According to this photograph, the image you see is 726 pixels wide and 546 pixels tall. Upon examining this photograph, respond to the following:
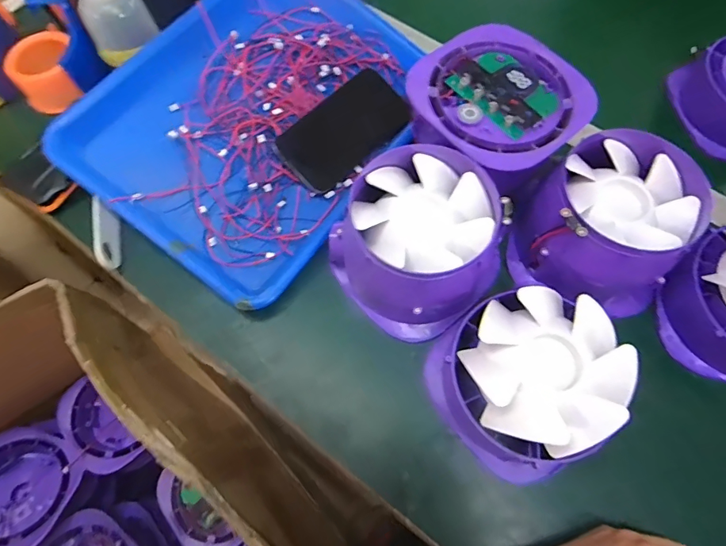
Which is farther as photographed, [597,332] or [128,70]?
[128,70]

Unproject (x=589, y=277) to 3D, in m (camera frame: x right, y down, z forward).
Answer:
(0.185, 0.004, 0.366)

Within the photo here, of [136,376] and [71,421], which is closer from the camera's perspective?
[136,376]

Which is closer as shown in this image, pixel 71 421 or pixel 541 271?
pixel 541 271

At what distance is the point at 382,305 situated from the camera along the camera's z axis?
0.397 m

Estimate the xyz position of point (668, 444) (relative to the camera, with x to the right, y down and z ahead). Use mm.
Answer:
(246, 138, 362)

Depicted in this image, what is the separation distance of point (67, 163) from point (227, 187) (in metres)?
0.134

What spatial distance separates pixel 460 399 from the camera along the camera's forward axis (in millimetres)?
337

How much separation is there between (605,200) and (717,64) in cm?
26.2

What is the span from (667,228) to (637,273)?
4.2 cm

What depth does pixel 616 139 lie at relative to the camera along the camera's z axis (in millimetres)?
382

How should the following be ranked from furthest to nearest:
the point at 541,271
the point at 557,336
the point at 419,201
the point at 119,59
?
the point at 119,59 > the point at 541,271 > the point at 419,201 > the point at 557,336

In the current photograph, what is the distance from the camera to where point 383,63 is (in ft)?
1.612

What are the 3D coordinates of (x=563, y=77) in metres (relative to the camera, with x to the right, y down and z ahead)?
(0.175, -0.171, 0.392)

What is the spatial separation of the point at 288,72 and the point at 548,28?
703mm

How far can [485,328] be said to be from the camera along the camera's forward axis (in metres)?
0.321

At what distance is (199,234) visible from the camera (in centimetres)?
41.5

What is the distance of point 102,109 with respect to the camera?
1.373ft

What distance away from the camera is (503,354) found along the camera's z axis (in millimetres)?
323

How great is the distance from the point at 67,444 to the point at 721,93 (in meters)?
0.875

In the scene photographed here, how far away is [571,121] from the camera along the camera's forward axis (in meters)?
0.371

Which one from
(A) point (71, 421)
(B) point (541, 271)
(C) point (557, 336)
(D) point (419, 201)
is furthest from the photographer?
(A) point (71, 421)

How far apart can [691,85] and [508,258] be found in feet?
0.968
